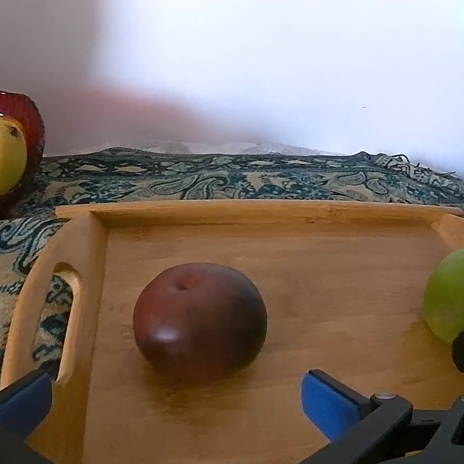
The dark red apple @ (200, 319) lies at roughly 0.175 m from the camera.
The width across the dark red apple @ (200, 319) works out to 0.064 m.
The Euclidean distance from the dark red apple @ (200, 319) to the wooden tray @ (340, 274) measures 0.141 m.
